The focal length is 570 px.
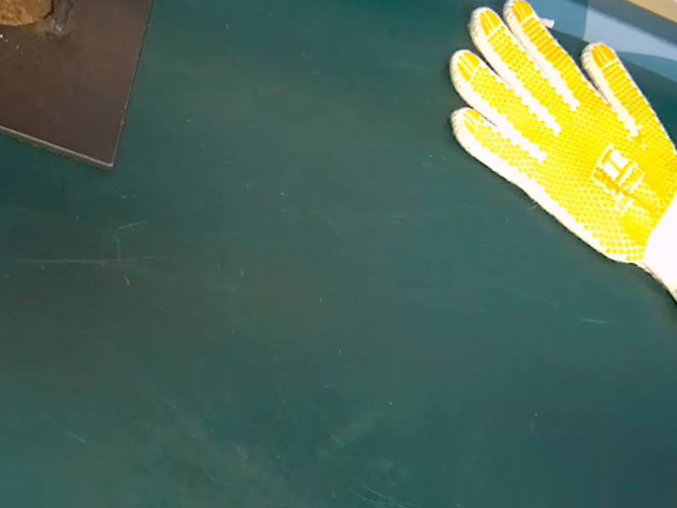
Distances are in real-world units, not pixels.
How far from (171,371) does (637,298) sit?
0.308 metres

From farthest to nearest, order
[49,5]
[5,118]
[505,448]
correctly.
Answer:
[505,448] → [49,5] → [5,118]

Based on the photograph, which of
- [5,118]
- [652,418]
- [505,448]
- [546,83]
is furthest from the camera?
[546,83]

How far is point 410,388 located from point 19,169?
0.723ft

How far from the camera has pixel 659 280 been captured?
1.384ft

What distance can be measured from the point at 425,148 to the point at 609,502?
219 mm

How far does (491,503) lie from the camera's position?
310 millimetres

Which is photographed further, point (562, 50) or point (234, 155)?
point (562, 50)

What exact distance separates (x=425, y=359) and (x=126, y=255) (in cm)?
16.6

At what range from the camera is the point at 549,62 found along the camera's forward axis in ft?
1.416

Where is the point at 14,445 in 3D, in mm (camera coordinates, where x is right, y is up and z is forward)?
(-134, -74, 210)

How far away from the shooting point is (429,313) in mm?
334

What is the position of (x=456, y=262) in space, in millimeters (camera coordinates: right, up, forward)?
(64, -8, 355)

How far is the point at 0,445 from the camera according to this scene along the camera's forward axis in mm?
208

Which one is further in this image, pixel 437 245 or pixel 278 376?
pixel 437 245

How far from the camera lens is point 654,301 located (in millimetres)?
420

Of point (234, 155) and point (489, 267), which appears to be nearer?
point (234, 155)

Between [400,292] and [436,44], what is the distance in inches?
6.42

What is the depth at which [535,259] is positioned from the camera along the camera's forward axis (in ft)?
1.262

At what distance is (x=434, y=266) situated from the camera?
13.65 inches

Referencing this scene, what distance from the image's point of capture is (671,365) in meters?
0.407

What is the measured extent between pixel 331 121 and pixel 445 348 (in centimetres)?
13.6

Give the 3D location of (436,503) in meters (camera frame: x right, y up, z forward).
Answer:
(0.049, -0.121, 0.295)
